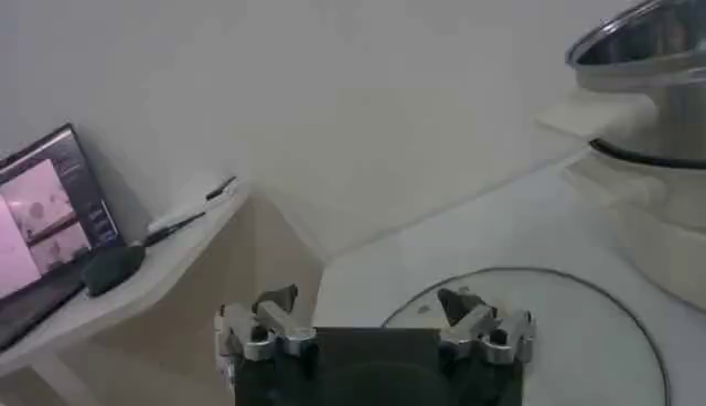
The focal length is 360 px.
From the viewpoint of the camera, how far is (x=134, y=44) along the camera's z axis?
23.87 inches

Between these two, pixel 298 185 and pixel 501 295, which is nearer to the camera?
pixel 501 295

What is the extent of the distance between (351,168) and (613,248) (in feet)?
1.337

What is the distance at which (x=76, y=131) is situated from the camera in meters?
0.658

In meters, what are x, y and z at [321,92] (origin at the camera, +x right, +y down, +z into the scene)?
(-0.050, -0.189, 0.617)

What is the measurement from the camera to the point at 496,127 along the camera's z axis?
24.39 inches

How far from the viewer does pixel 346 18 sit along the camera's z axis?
0.573 metres

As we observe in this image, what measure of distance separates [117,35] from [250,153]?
0.288 meters

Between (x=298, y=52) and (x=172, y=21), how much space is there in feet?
0.692

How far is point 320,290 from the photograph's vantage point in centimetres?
63.9

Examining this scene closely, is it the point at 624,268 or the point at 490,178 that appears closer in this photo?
the point at 624,268

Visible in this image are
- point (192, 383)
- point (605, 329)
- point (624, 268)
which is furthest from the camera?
point (192, 383)

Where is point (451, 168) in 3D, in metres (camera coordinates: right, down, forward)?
(0.181, -0.063, 0.651)

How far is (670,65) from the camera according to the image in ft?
0.708

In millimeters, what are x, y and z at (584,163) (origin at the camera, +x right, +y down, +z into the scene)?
(212, -36, 328)

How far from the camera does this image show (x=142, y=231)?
72.3 centimetres

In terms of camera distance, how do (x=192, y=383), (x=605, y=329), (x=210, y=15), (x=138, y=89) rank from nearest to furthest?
(x=605, y=329) < (x=210, y=15) < (x=138, y=89) < (x=192, y=383)

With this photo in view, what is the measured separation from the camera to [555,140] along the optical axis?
621 mm

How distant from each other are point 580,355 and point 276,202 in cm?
52.8

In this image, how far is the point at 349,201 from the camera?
68.6 centimetres

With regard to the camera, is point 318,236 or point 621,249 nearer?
point 621,249

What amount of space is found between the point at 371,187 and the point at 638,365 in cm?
45.8

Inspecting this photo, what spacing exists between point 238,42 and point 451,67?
351mm
